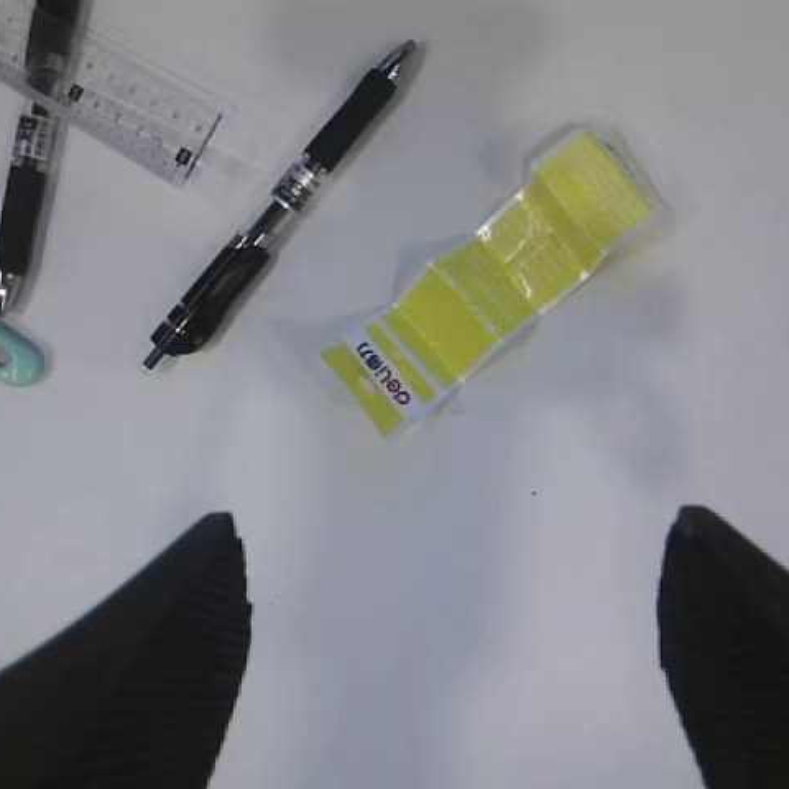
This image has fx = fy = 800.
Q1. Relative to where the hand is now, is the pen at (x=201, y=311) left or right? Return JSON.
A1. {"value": "left"}

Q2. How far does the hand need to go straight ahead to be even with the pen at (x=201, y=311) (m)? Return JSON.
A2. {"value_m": 0.17}

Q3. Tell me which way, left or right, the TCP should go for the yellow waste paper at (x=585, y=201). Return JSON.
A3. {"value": "right"}

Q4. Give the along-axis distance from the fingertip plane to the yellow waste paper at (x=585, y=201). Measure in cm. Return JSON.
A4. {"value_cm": 16}

